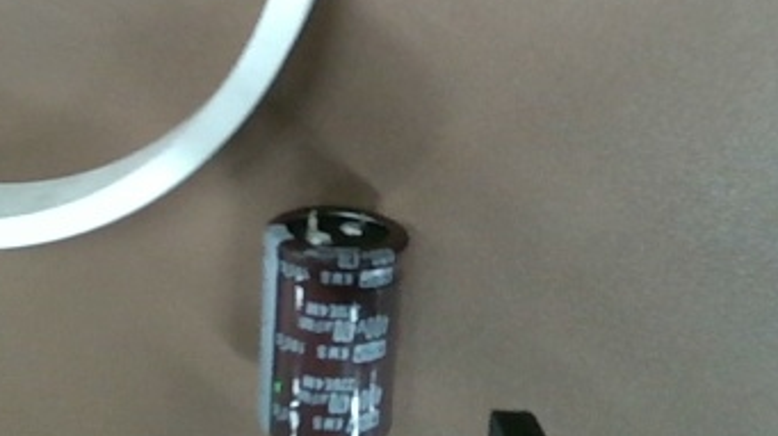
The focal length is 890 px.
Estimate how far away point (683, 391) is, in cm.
20.4
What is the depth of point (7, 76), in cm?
20.4
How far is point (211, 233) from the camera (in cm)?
20.8
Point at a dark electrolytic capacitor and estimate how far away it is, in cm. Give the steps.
Pixel: (329, 332)
Edge pixels: (261, 326), (395, 338)
Size in pixels = sqrt((395 - 261)**2 + (338 - 326)**2) = 135 px
Physical size ~ 2.8 cm
Depth = focal length * physical size / size in pixels = 890 * 2.8 / 135 = 18.5 cm
